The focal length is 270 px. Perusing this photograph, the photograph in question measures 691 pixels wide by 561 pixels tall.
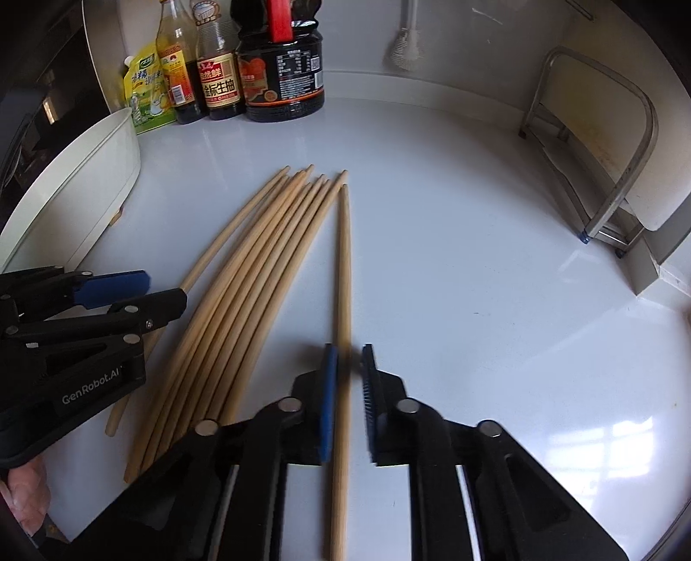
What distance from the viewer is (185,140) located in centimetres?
25.5

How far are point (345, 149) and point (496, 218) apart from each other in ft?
0.481

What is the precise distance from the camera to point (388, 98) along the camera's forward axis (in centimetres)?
29.0

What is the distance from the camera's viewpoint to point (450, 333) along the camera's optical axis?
5.31 inches

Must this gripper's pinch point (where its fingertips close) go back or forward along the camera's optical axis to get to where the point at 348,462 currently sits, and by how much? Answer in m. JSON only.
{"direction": "back", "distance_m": 0.026}

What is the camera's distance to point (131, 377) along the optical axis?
6.4 centimetres

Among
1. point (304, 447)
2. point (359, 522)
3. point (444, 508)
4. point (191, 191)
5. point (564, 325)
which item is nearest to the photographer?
point (444, 508)

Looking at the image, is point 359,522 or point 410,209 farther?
point 410,209

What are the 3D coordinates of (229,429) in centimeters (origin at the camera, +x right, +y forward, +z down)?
(-3.7, 7.0, 4.3)

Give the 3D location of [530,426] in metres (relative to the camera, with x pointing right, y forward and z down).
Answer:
(0.101, 0.107, 0.073)

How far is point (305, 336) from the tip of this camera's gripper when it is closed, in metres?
0.027

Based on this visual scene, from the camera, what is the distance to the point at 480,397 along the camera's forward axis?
0.385 ft

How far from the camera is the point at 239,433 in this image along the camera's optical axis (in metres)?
0.070

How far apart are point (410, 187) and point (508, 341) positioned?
135 millimetres

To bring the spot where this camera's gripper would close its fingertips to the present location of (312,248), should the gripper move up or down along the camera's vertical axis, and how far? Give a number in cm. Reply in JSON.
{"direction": "up", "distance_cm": 6.5}

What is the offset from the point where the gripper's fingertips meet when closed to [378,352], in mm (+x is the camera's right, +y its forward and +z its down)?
(15, 1, -7)

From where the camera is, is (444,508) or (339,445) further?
(339,445)

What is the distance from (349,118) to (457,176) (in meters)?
0.146

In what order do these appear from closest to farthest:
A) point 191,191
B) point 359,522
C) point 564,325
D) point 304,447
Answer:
1. point 304,447
2. point 359,522
3. point 564,325
4. point 191,191

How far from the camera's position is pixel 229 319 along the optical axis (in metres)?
0.132

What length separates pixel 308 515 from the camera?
0.089 m

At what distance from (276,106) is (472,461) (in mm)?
336

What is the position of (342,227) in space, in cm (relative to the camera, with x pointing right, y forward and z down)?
(-0.3, 16.7, -4.3)

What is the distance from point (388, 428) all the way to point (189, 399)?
100 millimetres

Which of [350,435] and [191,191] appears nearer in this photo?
[350,435]

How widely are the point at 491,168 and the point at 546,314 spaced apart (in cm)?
16.1

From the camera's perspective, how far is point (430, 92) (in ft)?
0.888
